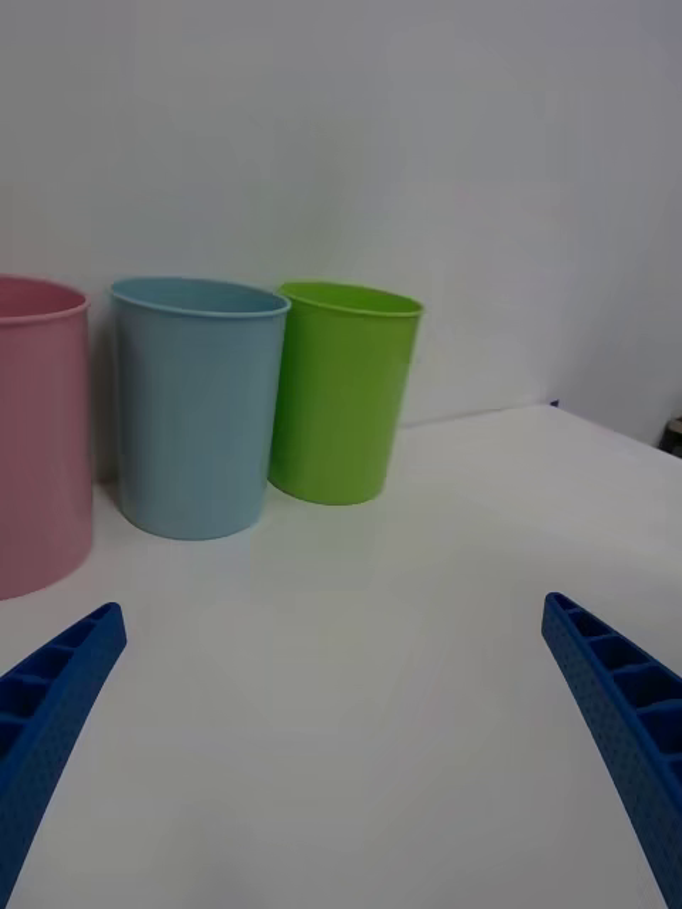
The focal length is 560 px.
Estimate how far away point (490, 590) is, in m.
0.53
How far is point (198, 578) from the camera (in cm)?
49.4
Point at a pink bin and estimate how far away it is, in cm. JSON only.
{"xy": [36, 425], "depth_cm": 39.8}
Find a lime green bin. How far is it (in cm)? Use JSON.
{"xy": [345, 391], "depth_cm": 58.0}
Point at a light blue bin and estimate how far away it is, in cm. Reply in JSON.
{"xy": [196, 405], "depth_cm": 48.2}
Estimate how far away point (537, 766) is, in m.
0.35
